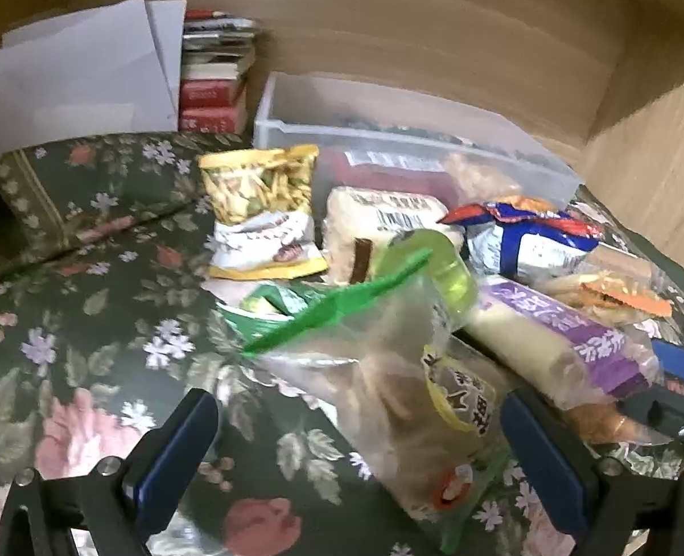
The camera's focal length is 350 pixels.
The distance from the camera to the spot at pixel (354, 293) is 11 centimeters.
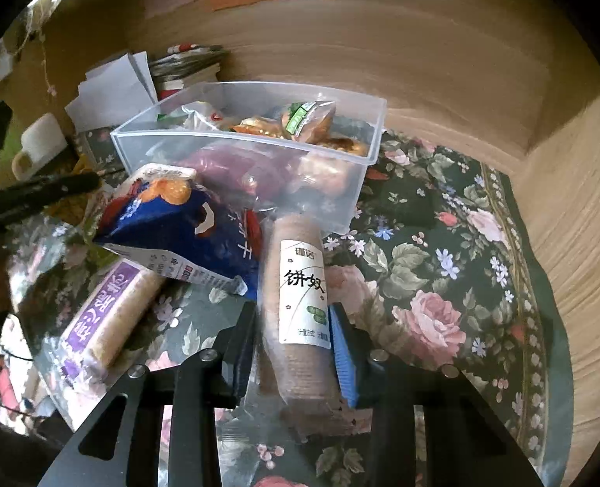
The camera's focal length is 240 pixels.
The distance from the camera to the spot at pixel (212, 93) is 27 centimeters.
